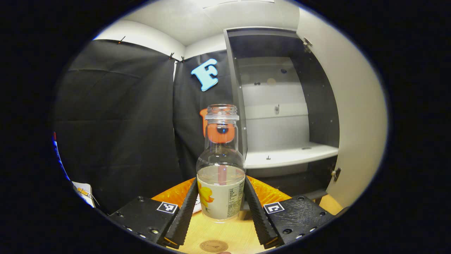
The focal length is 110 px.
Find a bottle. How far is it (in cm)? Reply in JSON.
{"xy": [220, 165], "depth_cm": 10.5}
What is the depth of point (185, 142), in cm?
80.5
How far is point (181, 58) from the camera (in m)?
0.91
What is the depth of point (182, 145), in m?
0.82
